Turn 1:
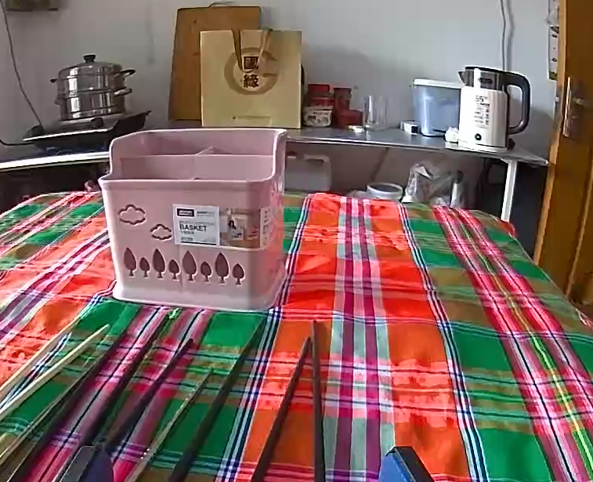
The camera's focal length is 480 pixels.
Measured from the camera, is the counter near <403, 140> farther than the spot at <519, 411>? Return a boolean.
true
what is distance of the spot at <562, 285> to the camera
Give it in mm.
The depth is 1416 mm.
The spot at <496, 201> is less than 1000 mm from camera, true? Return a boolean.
false
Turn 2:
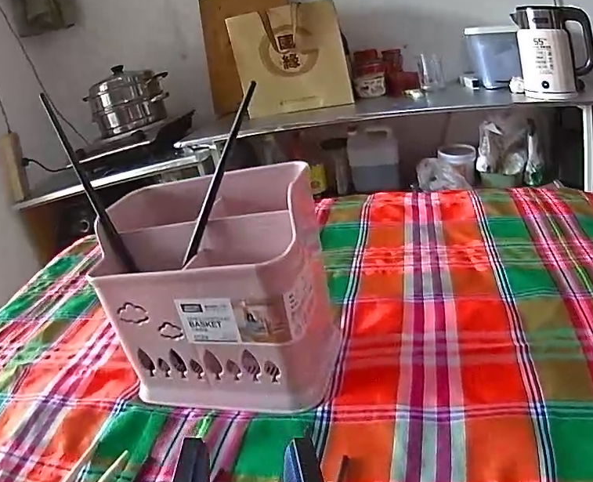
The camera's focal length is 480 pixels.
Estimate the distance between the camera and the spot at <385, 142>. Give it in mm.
1502 mm or so.
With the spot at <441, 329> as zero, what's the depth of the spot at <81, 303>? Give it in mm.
by 171 mm
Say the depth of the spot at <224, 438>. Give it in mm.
Its depth is about 288 mm.
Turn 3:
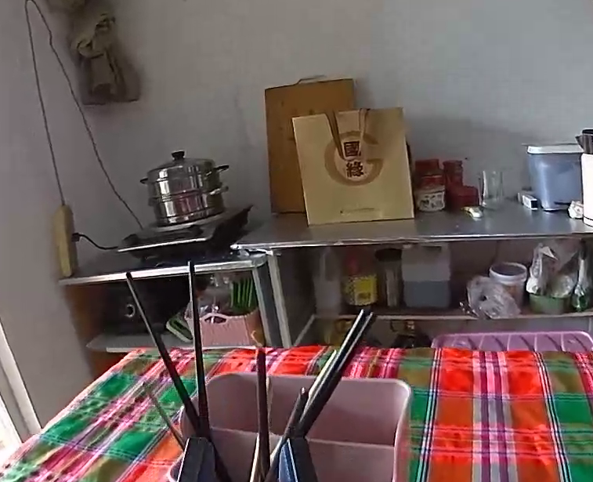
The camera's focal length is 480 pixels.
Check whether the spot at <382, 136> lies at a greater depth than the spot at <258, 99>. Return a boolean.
false
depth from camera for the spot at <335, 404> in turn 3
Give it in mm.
Around 321 mm.
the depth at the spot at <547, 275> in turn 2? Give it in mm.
Approximately 393 mm.
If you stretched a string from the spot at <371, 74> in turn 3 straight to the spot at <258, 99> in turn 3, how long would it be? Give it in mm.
It comes to 405 mm.
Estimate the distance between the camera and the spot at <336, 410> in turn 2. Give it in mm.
Approximately 294 mm.
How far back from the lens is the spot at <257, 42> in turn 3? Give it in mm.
The depth is 1608 mm.
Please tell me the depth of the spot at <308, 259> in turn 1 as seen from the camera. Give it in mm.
Approximately 498 mm.
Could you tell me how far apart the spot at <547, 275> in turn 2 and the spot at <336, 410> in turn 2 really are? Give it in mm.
Close to 239 mm.
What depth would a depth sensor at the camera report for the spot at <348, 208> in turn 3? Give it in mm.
About 1391 mm from the camera.
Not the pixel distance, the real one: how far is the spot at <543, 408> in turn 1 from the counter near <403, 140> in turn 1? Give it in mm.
The distance is about 1184 mm.
